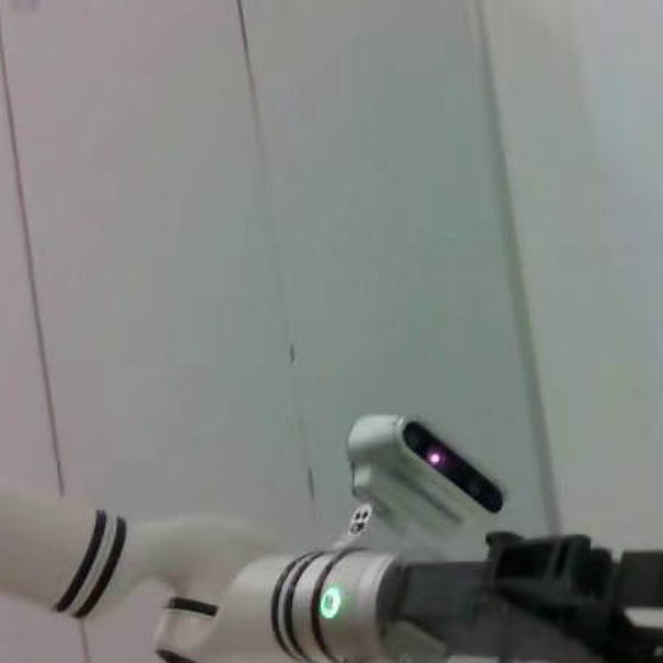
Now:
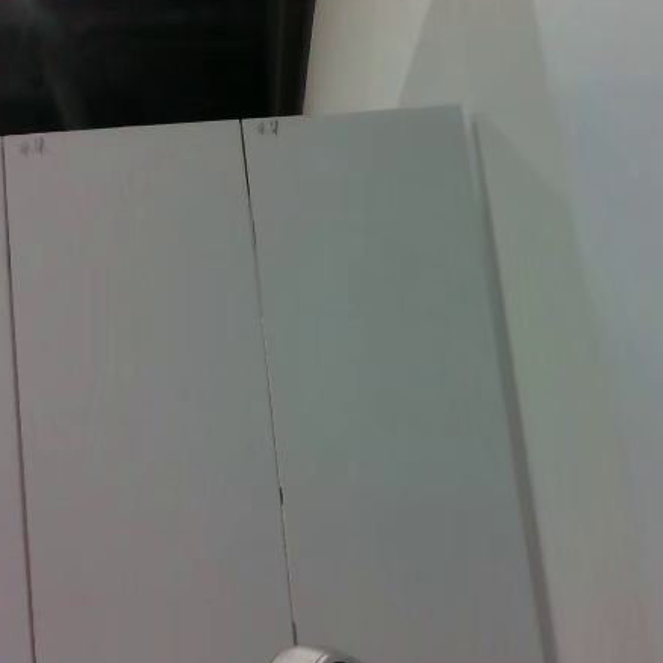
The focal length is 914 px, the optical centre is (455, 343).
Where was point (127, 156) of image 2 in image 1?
[122, 6]
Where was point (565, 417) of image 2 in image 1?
[567, 261]
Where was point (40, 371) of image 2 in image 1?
[51, 225]
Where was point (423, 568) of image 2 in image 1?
[430, 408]
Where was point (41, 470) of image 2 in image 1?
[60, 321]
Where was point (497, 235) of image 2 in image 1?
[498, 83]
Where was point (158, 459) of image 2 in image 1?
[173, 310]
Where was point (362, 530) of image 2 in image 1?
[372, 374]
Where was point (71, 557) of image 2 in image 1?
[96, 402]
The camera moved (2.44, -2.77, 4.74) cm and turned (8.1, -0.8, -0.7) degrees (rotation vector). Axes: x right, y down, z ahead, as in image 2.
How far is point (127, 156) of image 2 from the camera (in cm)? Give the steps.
Match in image 1: (122, 6)
Lens distortion: small
With the camera's turn undone = (122, 6) rotated by (-8.1, 0.8, 0.7) degrees = (153, 144)
Parallax in x = 153 - 127 = 26 px
Pixels from centre = 153 - 455 = -302 px
Depth = (focal length * move right - pixels from centre * move ahead) / parallax = (914 * 2.44 - (-302) * 4.74) / 26 = (2230.16 - (-1431.48)) / 26 = 3661.64 / 26 = 140.8 cm
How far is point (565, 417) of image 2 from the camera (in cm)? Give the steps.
Match in image 1: (567, 261)
Lens distortion: small
With the camera's turn undone = (567, 261) rotated by (-8.1, 0.8, 0.7) degrees = (580, 392)
Parallax in y = 392 - 417 = -25 px
Pixels from centre = 392 - 343 = 49 px
Depth = (focal length * move down - pixels from centre * move ahead) / parallax = (914 * (-2.77) - 49 * 4.74) / (-25) = (-2531.78 - 232.26) / (-25) = -2764.04 / (-25) = 110.6 cm
